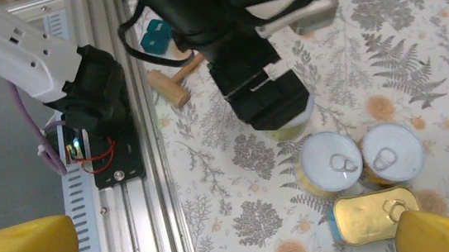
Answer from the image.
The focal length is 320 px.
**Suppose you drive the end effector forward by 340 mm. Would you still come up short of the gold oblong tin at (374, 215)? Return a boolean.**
false

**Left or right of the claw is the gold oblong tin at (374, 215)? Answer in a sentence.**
Aligning the TCP with the gold oblong tin at (374, 215) requires a shift to the right.

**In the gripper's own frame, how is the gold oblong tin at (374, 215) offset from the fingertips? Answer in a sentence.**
Move the gripper 165 mm right, 201 mm down and 212 mm forward.

